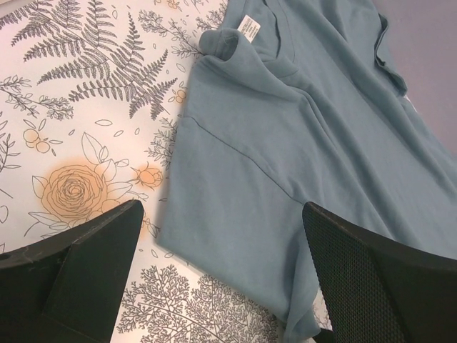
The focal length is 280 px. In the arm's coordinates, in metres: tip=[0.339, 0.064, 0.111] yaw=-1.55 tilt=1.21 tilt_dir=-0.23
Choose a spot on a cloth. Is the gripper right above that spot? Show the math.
Cloth: pixel (298, 117)
Going straight down, the gripper lands at: (159, 221)
Gap right in the image ~ 0.163 m
Gap up in the image ~ 0.130 m
Image right, in the arm's axes = (cos(yaw), sin(yaw)) = (cos(-1.55), sin(-1.55)) = (0.021, -1.000)
Image up, in the arm's axes = (-sin(yaw), cos(yaw)) = (1.000, 0.021)
Move = gap right * image right + gap up * image up = 0.163 * (0.021, -1.000) + 0.130 * (1.000, 0.021) = (0.133, -0.160) m
New position = tip + move = (0.339, 0.064) + (0.133, -0.160) = (0.472, -0.096) m
Distance to move = sqrt(0.133**2 + (-0.160)**2) = 0.208 m
Lined up (within 0.02 m)? 0.208 >= 0.02, so no
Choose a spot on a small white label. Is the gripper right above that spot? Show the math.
Small white label: pixel (250, 28)
Going straight down, the gripper lands at: (159, 221)
Gap right in the image ~ 0.080 m
Gap up in the image ~ 0.208 m
Image right, in the arm's axes = (cos(yaw), sin(yaw)) = (cos(-1.55), sin(-1.55)) = (0.021, -1.000)
Image up, in the arm's axes = (-sin(yaw), cos(yaw)) = (1.000, 0.021)
Move = gap right * image right + gap up * image up = 0.080 * (0.021, -1.000) + 0.208 * (1.000, 0.021) = (0.210, -0.076) m
New position = tip + move = (0.339, 0.064) + (0.210, -0.076) = (0.549, -0.012) m
Distance to move = sqrt(0.210**2 + (-0.076)**2) = 0.223 m
Lined up (within 0.02 m)? 0.223 >= 0.02, so no
